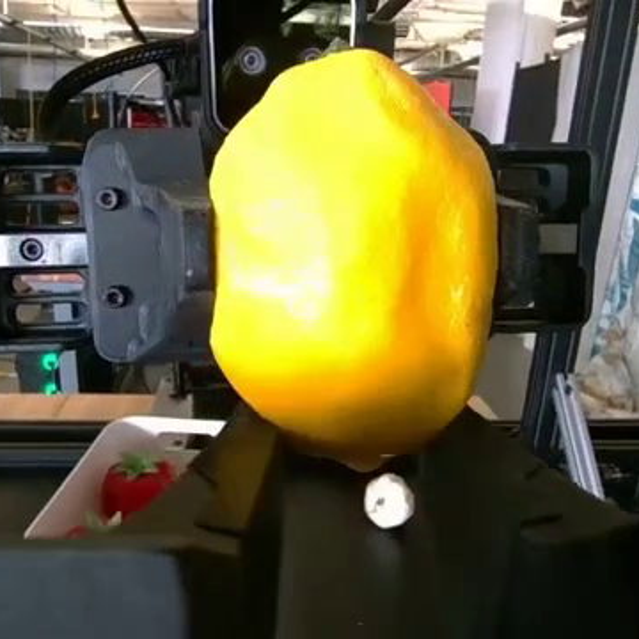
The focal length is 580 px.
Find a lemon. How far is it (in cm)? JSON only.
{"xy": [354, 183], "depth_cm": 8.1}
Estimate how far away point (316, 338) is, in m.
0.083
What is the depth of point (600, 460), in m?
0.640
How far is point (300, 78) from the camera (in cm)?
8.9
